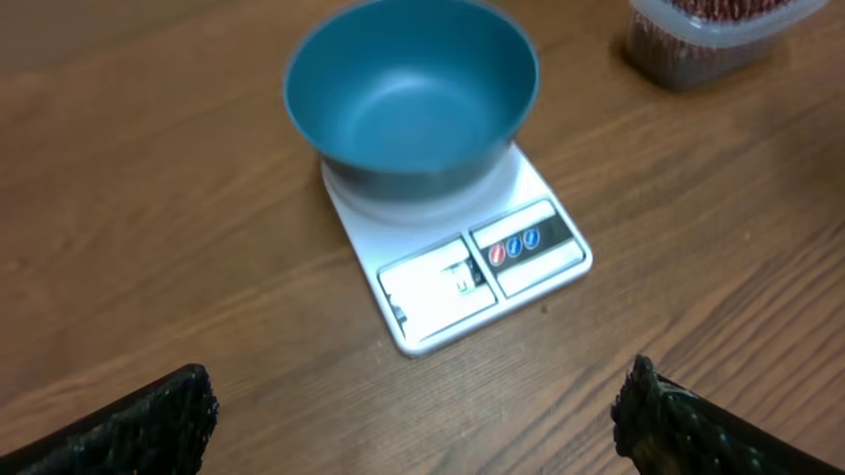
**In the image from the wrist camera, what shift lines the gripper up on the bright blue bowl at (412, 79)?
a) left: 0.9 cm and up: 3.4 cm
b) left: 0.9 cm and down: 3.4 cm**
a

**how far ahead of the gripper tips is the bright blue bowl at (412, 79) along its axis
a) 13.2 cm
b) 30.9 cm
c) 20.2 cm
d) 47.3 cm**
b

**How far apart are the jaw tips and the scale at (465, 252)?
a) 21.7 cm
b) 9.9 cm
c) 47.4 cm**
a

